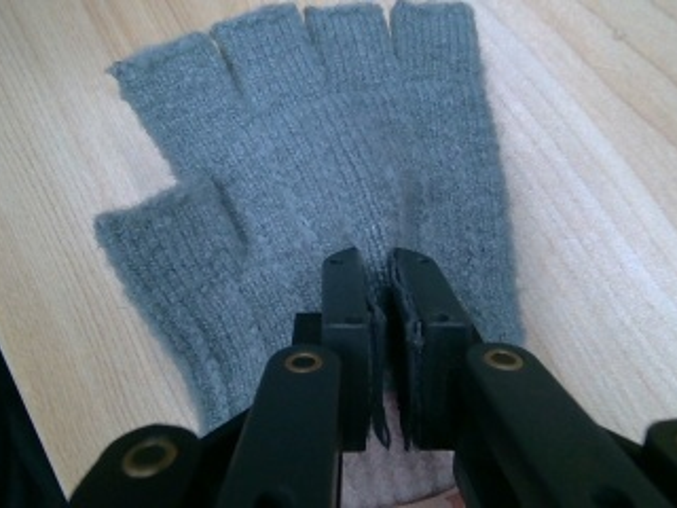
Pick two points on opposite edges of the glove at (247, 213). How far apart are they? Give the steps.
Real size ≈ 9.4 cm
Endpoints: (106, 252), (496, 146)
Size in pixels = sqrt((496 - 106)^2 + (252 - 146)^2) = 404 px
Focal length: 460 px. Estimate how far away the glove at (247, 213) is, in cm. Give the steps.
Depth = focal length * real size / size in pixels = 460 * 9.4 / 404 = 10.7 cm
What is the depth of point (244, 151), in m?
0.10
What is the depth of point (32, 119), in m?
0.17
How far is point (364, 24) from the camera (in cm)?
11.1
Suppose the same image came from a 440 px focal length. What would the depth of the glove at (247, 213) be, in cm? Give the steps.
Depth = focal length * real size / size in pixels = 440 * 9.4 / 404 = 10.2 cm
